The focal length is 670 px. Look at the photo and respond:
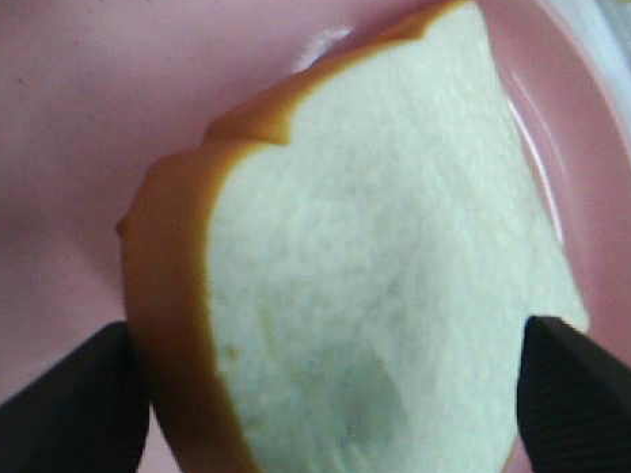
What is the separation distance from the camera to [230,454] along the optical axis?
4.13 inches

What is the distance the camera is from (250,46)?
0.585 feet

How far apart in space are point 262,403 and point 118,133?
0.289 ft

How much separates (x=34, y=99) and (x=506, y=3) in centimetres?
12.7

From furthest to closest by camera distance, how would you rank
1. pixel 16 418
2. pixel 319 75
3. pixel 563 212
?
pixel 563 212 → pixel 319 75 → pixel 16 418

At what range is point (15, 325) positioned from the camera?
0.16m

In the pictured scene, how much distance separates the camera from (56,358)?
16.4cm

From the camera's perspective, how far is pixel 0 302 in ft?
0.51

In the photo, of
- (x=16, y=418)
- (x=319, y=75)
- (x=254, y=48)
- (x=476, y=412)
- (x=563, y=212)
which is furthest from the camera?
(x=563, y=212)

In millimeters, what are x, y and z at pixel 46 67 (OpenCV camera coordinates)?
(-61, -39, 152)

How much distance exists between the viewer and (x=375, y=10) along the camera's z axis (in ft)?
0.61

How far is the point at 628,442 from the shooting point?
3.30 inches

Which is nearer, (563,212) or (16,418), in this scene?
(16,418)

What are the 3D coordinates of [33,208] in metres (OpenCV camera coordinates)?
(-0.065, -0.007, 0.158)

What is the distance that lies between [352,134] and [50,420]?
0.249 feet

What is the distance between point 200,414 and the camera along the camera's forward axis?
105 mm

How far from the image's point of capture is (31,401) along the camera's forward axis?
9.1 cm

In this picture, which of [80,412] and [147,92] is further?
[147,92]

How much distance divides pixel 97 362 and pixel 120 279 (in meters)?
0.07

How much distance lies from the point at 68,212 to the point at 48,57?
0.04m

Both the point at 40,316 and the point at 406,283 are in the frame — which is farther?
the point at 40,316

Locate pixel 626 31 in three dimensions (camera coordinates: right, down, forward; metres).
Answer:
(0.114, -0.075, 0.240)

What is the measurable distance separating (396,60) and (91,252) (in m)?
0.09
